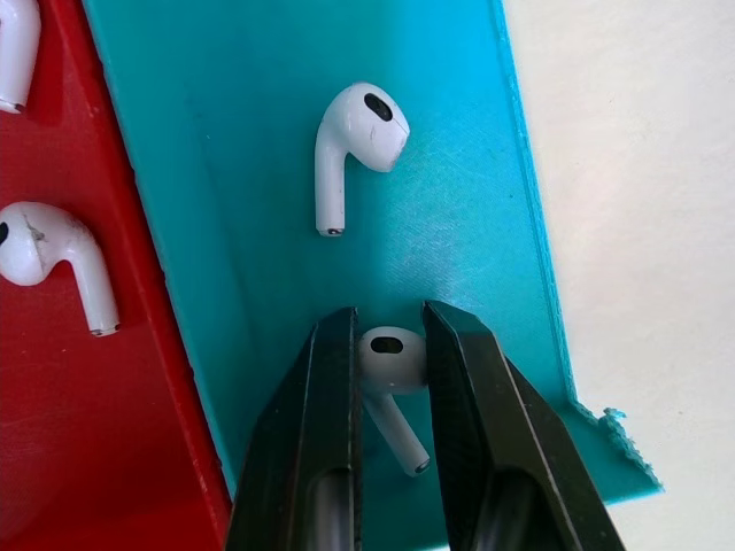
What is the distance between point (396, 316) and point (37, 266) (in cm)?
7.5

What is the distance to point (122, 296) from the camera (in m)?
0.103

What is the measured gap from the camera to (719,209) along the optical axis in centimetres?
10.7

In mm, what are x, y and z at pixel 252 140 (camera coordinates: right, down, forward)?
(-23, -27, 94)

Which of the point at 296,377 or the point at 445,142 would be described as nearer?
the point at 296,377

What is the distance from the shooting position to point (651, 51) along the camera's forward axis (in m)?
0.101

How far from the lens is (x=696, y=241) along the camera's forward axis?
4.29 inches

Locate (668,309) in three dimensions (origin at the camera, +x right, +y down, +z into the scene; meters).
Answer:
(0.077, 0.010, 0.112)

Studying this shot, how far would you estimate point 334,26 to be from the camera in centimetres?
9.1

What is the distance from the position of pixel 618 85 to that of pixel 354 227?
0.068 m

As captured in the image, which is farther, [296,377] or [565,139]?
[565,139]

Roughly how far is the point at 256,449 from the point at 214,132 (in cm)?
6.4

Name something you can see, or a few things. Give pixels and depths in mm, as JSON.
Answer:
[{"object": "blue tray", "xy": [231, 230], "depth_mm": 95}]

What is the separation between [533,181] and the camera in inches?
4.06

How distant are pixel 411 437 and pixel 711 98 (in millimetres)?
103

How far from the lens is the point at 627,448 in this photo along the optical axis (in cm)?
9.0

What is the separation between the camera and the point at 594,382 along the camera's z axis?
113 mm
